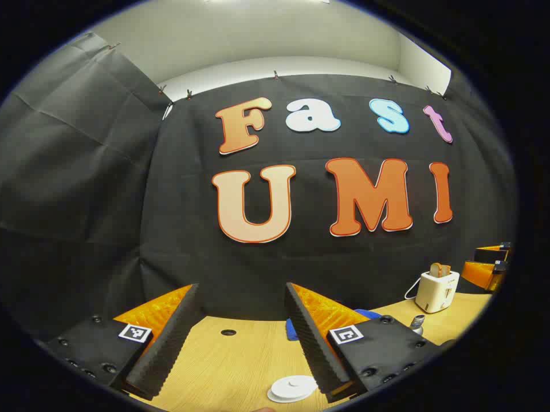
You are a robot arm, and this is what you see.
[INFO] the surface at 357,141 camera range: 67.4 cm
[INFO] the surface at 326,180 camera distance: 66.5 cm
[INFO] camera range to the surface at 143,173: 64.8 cm
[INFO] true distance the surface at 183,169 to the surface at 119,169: 28.7 cm
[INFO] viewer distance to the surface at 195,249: 64.8 cm
